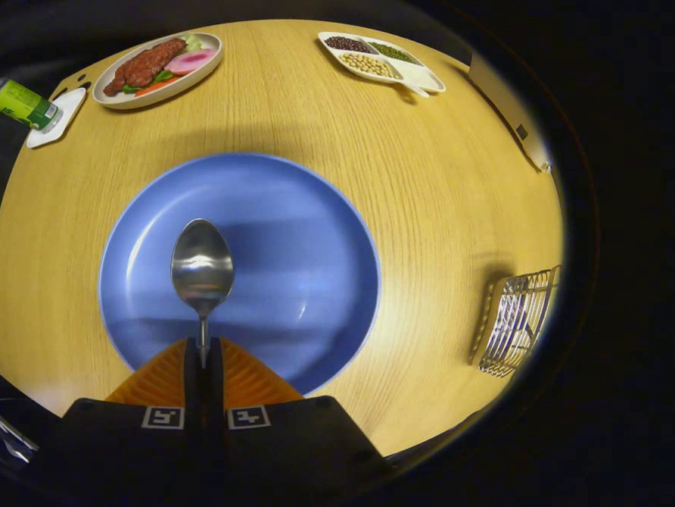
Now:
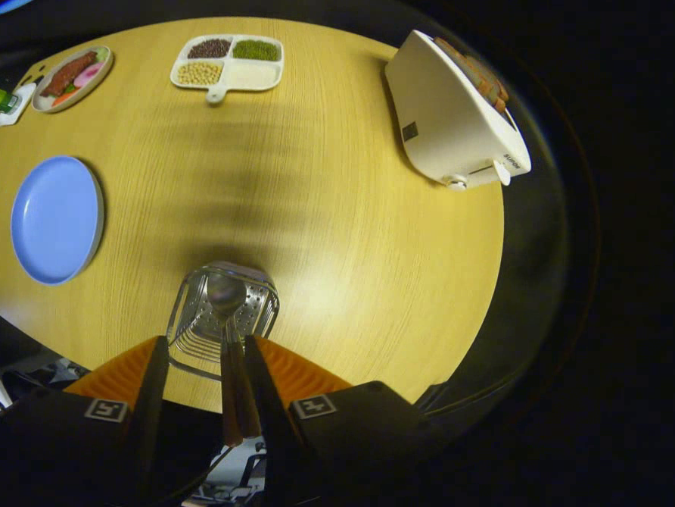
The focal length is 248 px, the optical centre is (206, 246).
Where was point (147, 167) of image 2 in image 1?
[392, 171]
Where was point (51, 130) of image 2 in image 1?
[147, 131]
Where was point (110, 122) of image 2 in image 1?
[278, 109]
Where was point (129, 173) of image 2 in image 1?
[368, 181]
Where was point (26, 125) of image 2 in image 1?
[86, 135]
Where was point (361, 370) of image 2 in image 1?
out of view
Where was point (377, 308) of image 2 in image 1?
out of view
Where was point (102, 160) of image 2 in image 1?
[301, 161]
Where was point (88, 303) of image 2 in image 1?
hidden
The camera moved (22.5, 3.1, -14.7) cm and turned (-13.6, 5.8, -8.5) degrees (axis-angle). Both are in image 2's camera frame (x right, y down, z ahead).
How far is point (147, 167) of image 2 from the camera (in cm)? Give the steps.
In image 1: (392, 171)
Lens distortion: too large to triangulate
Estimated depth ≈ 29.8 cm
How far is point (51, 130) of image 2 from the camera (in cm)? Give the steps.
In image 1: (147, 131)
Lens distortion: too large to triangulate
Estimated depth ≈ 34.8 cm
